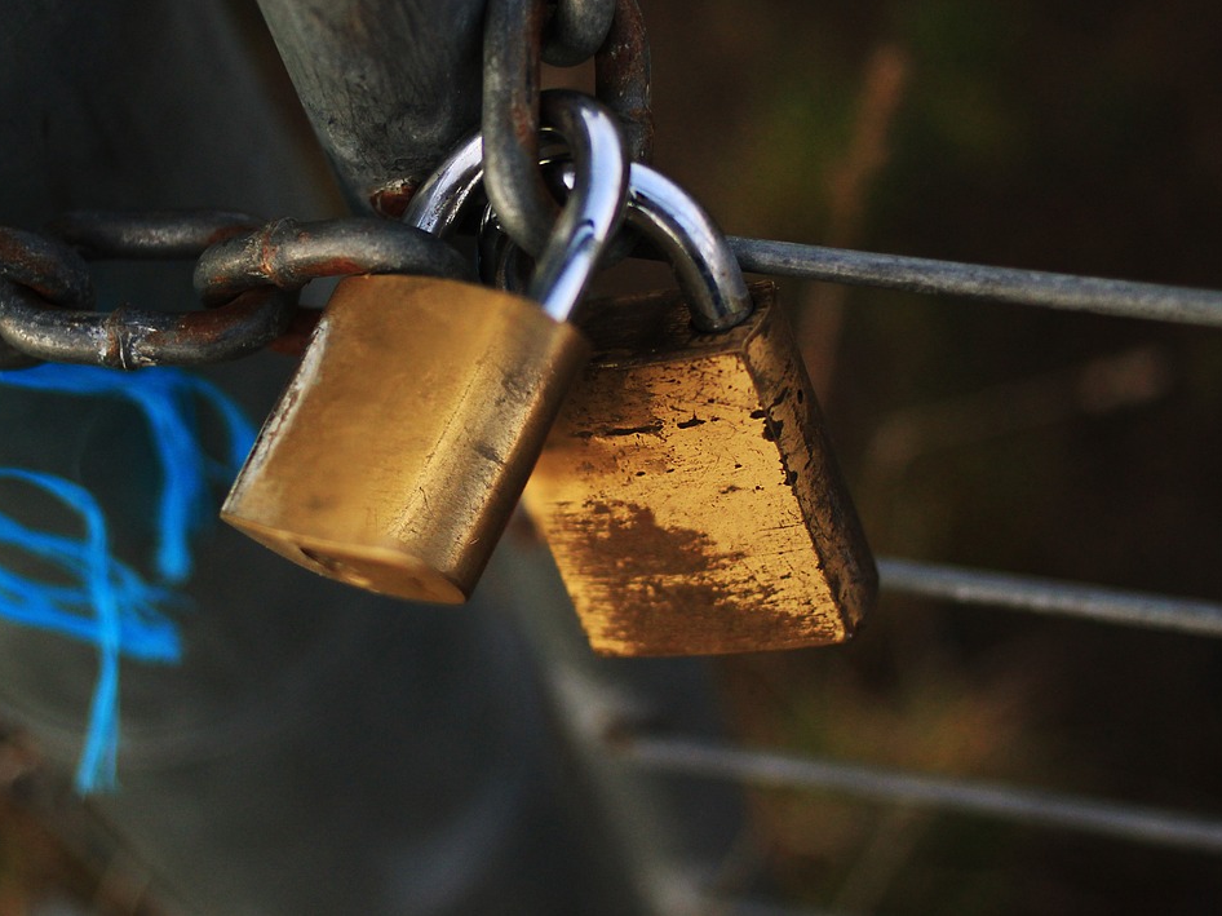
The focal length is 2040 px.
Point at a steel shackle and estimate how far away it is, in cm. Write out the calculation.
Location: (575, 215)
Opposite edges: (410, 225), (624, 180)
Span in the image = √((624 − 410)² + (225 − 180)²) = 219 px
Actual span ≈ 2.6 cm
Distance = focal length × actual span ÷ span in the image = 2040 × 2.6 ÷ 219 = 24.2 cm
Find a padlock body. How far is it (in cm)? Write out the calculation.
Location: (698, 491)
Opposite edges: (621, 299), (764, 646)
Span in the image = √((764 − 621)² + (646 − 299)²) = 375 px
Actual span ≈ 5.2 cm
Distance = focal length × actual span ÷ span in the image = 2040 × 5.2 ÷ 375 = 28.3 cm
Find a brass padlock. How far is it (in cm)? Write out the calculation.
Location: (432, 401)
Opposite edges: (311, 569), (615, 122)
Span in the image = √((615 − 311)² + (569 − 122)²) = 541 px
Actual span ≈ 6.5 cm
Distance = focal length × actual span ÷ span in the image = 2040 × 6.5 ÷ 541 = 24.5 cm
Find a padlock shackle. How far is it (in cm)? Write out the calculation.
Location: (671, 238)
Opposite edges: (486, 215), (743, 274)
Span in the image = √((743 − 486)² + (274 − 215)²) = 264 px
Actual span ≈ 3.3 cm
Distance = focal length × actual span ÷ span in the image = 2040 × 3.3 ÷ 264 = 25.5 cm
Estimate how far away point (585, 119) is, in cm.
24.5
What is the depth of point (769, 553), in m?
0.284
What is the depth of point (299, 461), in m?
0.246
